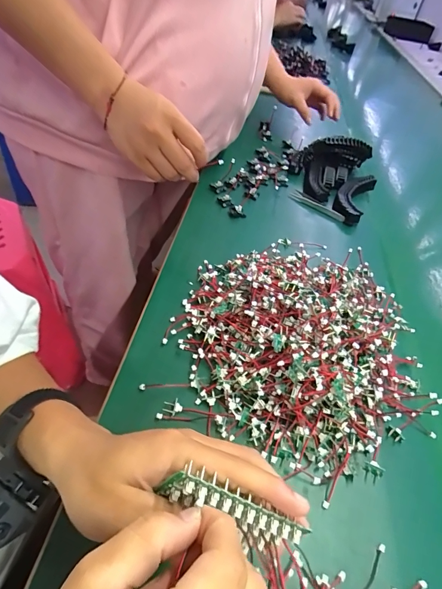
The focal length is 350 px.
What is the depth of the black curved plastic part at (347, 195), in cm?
59.0
